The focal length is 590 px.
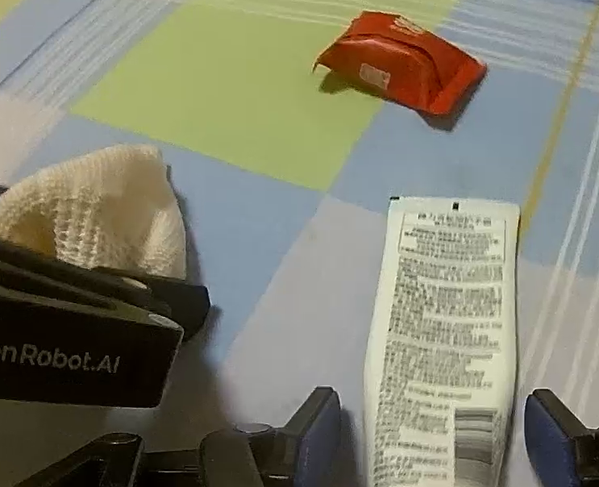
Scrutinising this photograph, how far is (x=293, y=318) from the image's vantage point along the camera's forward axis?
0.192m

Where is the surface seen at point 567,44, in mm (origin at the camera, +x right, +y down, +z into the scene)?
(121, -95, 250)

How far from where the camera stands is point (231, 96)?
26.2 cm

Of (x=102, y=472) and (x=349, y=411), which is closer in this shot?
(x=102, y=472)

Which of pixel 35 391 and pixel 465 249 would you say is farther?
pixel 465 249

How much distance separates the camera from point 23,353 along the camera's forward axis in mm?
100

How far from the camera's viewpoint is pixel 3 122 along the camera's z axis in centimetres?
29.2

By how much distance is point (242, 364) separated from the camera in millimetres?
186

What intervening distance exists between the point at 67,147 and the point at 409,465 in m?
0.210

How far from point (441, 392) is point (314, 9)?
21.6 cm

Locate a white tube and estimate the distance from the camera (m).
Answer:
(442,347), 0.163 m

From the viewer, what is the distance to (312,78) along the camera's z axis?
0.853 ft

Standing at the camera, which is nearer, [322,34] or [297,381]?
[297,381]

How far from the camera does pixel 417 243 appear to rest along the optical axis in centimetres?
18.8

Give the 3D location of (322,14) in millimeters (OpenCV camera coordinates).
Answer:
(8, -115, 291)

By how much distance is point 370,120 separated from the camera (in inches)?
9.37

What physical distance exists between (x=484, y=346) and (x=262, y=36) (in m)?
0.195

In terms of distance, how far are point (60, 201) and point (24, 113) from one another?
16.2 cm
